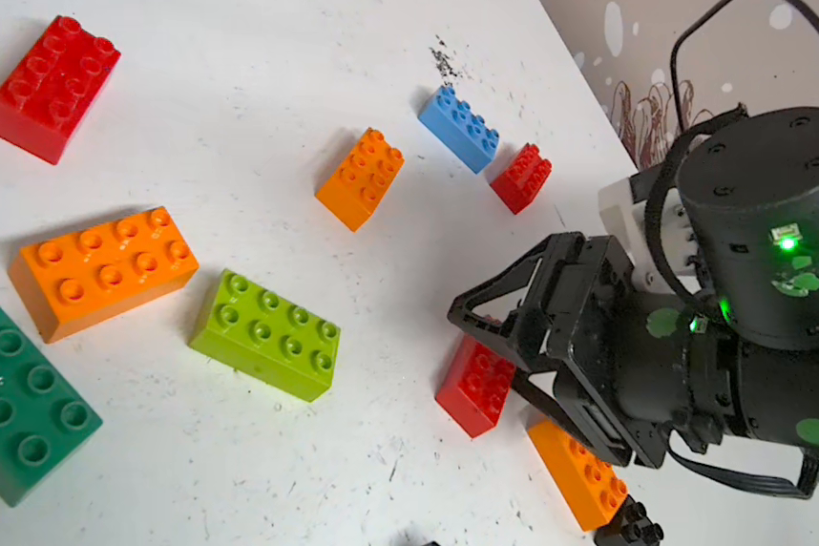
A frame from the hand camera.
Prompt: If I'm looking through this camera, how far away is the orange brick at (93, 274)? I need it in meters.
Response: 0.252

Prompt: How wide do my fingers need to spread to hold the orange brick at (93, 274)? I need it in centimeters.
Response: 3.5

